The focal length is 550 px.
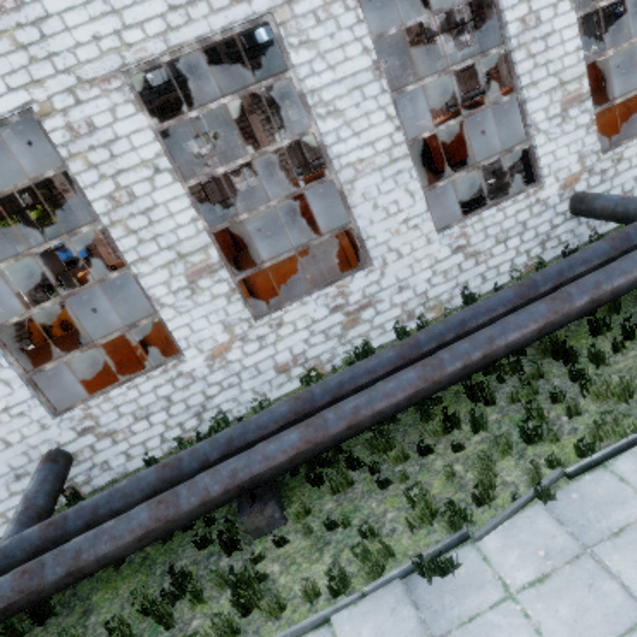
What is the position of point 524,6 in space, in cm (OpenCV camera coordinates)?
(431, -639, 1148)

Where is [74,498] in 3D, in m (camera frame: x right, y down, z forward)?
(-5.08, 3.89, 12.19)

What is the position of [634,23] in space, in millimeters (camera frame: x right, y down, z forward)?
(18080, -16672, 30717)

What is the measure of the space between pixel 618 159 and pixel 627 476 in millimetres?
9301

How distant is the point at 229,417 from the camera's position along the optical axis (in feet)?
41.4

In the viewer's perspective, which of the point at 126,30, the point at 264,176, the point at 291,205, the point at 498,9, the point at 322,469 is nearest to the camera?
the point at 322,469

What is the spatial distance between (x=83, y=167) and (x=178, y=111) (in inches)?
689

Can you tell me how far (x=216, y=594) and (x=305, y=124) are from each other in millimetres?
44457

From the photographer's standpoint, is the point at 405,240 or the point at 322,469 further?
the point at 405,240

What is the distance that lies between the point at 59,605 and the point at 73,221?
877 inches

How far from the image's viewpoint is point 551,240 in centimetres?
1301

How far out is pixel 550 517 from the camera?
249 inches

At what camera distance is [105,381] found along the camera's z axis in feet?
48.6

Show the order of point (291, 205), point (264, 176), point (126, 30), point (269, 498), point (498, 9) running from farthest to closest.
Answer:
point (264, 176)
point (291, 205)
point (498, 9)
point (126, 30)
point (269, 498)

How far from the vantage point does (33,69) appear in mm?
10336

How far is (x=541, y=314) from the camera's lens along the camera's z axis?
8.45 meters

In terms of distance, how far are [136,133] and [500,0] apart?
7682 millimetres

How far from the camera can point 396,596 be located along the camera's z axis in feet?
20.5

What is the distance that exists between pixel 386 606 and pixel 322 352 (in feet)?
22.9

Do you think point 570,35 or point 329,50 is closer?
point 329,50

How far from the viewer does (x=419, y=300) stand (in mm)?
12761

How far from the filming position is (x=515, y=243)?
12850 millimetres

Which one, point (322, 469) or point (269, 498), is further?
point (322, 469)
